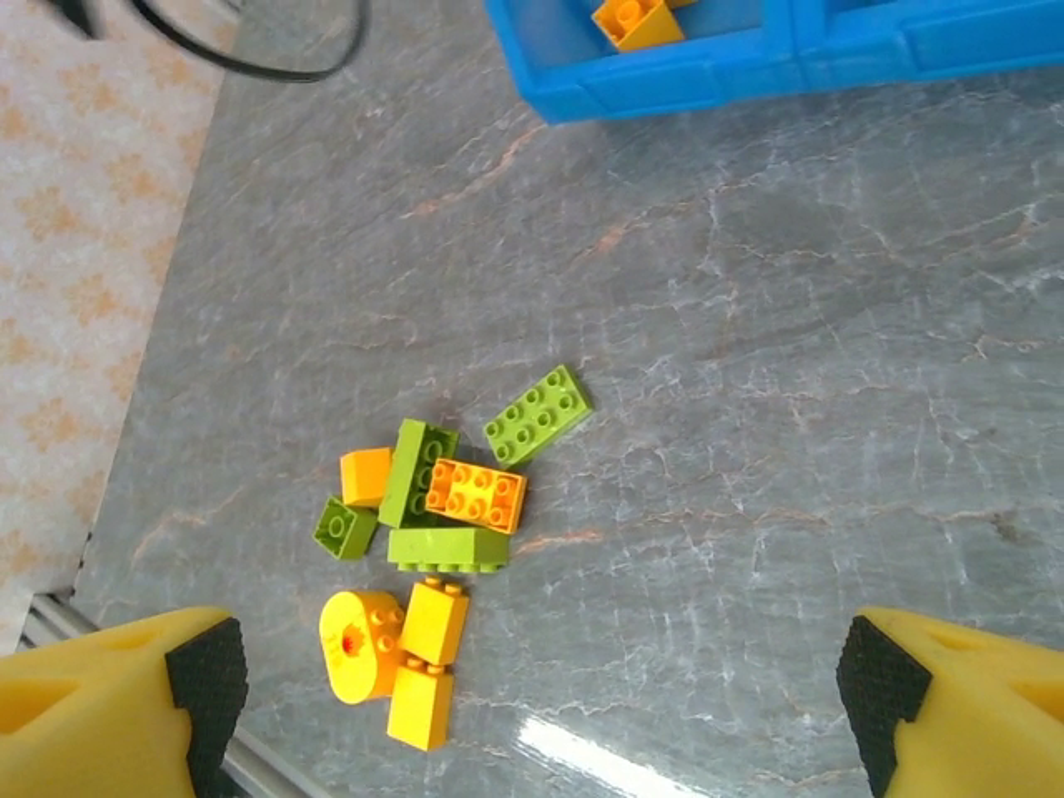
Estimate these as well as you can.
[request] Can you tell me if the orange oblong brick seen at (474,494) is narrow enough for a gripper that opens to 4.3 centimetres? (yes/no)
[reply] yes
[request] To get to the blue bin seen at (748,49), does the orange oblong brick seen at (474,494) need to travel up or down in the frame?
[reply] up
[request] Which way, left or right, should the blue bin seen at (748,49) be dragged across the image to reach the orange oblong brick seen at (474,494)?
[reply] left
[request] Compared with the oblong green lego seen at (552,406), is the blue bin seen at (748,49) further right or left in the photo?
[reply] right
